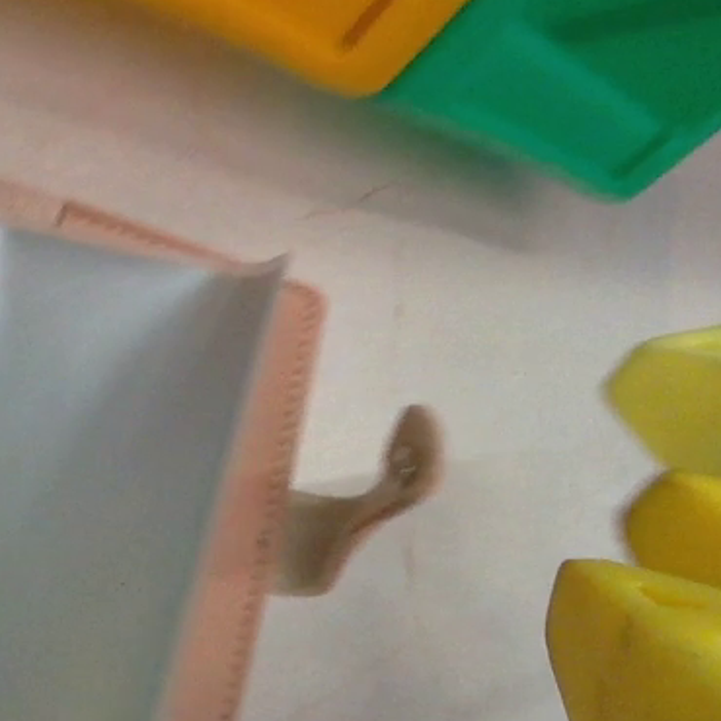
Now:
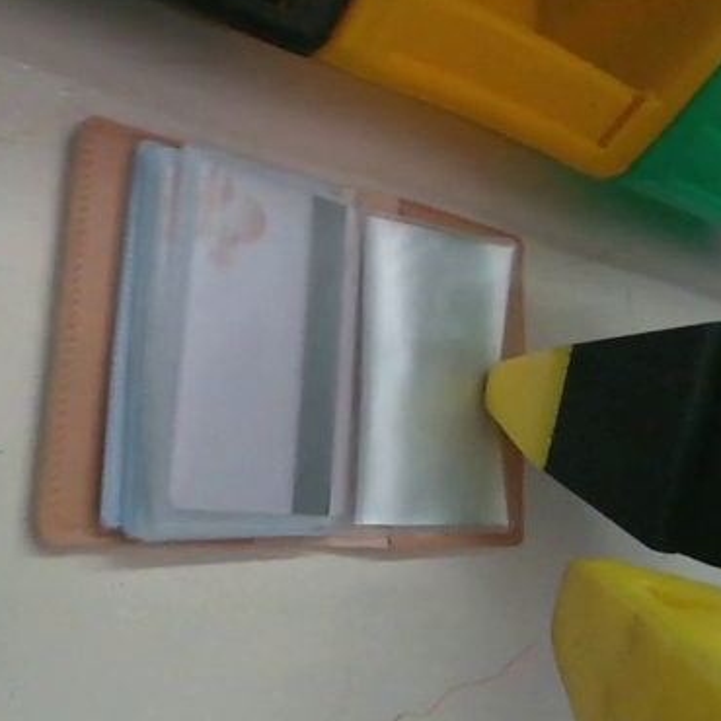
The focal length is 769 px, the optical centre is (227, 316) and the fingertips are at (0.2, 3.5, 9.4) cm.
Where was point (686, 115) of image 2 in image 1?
[481, 5]
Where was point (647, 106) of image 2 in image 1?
out of view
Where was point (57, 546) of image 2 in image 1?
out of view
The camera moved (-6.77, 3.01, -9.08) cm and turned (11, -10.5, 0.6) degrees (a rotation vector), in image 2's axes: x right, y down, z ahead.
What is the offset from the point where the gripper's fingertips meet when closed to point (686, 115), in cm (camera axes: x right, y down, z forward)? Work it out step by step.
In image 1: (481, 5)
Lens distortion: too large to triangulate
Estimated depth ≈ 24.0 cm
Right of the camera ≈ 14.5 cm
Down from the camera ≈ -6.3 cm
From the fingertips = (right, down, depth) - fingertips = (14.5, -6.3, 24.0) - (0.2, 3.5, 9.4) = (14.3, -9.8, 14.6) cm
Would the fingertips close on that exact spot? no
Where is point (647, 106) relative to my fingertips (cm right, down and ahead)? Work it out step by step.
In image 1: out of view, so can't triangulate
Estimated depth ≈ 23.4 cm
Right of the camera ≈ 13.0 cm
Down from the camera ≈ -6.5 cm
From the fingertips = (right, down, depth) - fingertips = (13.0, -6.5, 23.4) - (0.2, 3.5, 9.4) = (12.8, -10.0, 14.0) cm
Would the fingertips close on that exact spot? no
